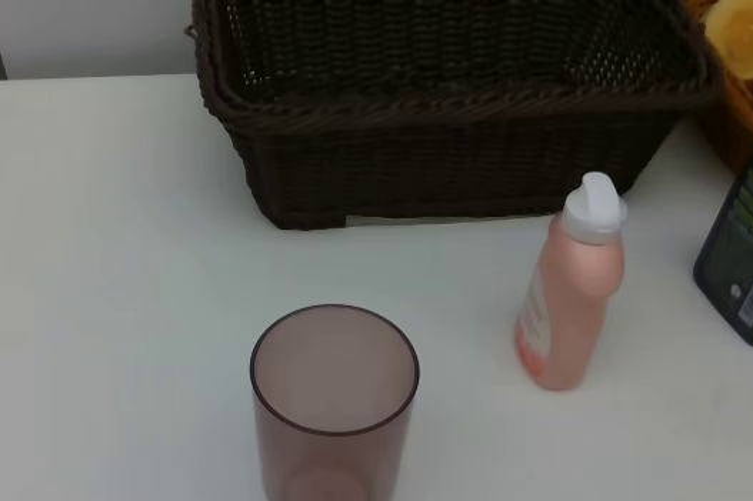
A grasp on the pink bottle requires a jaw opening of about 4.2 centimetres.
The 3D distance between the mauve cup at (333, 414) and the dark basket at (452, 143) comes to 18.3 centimetres.
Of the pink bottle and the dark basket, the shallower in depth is the pink bottle.
